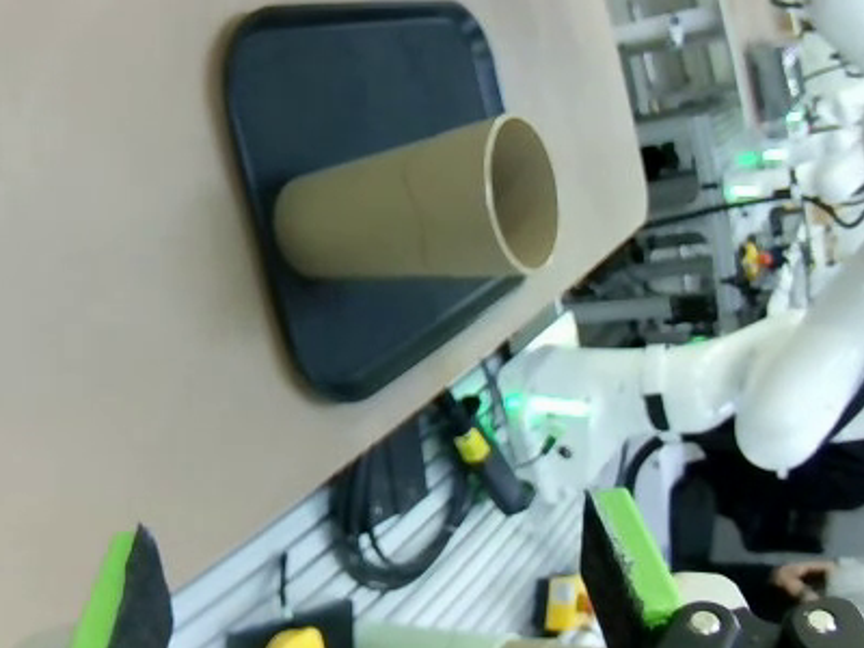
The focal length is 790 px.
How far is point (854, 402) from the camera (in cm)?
69.2
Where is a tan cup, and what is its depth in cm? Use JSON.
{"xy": [459, 204], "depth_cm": 38.5}
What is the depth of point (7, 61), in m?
0.359
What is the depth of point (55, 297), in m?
0.368
